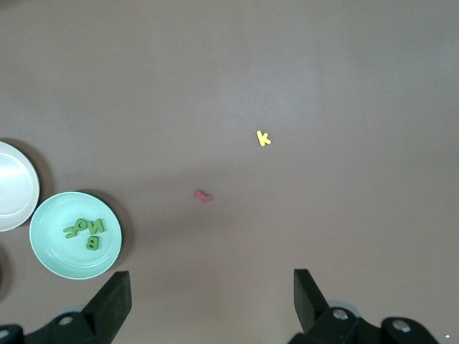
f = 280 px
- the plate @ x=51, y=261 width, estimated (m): 0.20
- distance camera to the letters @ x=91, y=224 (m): 0.61
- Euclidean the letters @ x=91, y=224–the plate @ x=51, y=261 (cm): 12
